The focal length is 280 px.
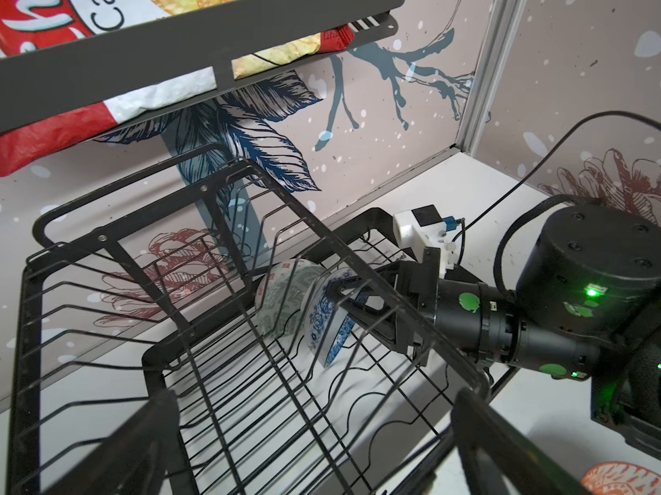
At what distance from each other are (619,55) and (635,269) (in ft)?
1.745

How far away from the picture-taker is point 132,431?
2.83 inches

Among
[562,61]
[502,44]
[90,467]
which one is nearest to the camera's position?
[90,467]

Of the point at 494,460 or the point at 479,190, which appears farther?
the point at 479,190

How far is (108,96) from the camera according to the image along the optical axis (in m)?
0.172

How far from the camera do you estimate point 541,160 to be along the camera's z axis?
0.635 meters

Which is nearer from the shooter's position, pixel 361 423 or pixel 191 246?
pixel 361 423

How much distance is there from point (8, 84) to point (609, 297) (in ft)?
1.128

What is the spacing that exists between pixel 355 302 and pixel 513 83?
62.2cm

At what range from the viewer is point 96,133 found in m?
0.181

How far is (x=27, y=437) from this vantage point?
0.452 ft

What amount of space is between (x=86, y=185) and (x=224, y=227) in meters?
0.192

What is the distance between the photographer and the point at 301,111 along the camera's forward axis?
45.1 centimetres

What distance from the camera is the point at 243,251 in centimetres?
53.0

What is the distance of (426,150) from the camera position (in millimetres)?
699

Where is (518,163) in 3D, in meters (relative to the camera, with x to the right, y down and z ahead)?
(0.437, -0.185, 0.680)

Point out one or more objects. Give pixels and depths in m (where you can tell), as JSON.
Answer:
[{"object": "black two-tier wire dish rack", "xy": [45, 223]}, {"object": "grey-green patterned bowl", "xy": [286, 300], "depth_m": 0.354}, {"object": "glossy blue-and-white patterned ceramic bowl", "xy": [322, 328], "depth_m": 0.296}]

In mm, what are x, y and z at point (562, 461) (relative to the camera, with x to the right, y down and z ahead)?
(249, 216, 323)
